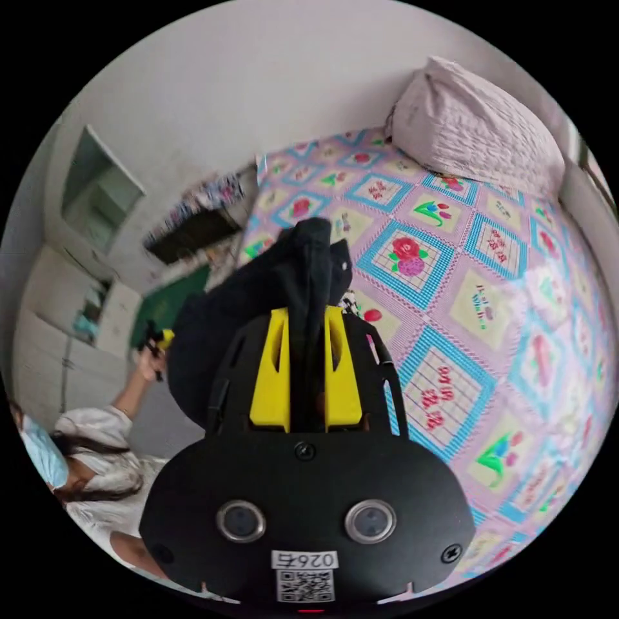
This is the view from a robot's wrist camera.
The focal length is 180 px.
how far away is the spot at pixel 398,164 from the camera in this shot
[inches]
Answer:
28.1
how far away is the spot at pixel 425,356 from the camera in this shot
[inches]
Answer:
14.9
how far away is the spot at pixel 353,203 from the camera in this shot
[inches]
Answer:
26.2
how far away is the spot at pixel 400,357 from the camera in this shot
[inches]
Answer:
15.7
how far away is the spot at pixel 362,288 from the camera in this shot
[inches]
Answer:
19.9
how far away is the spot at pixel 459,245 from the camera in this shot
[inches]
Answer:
17.7
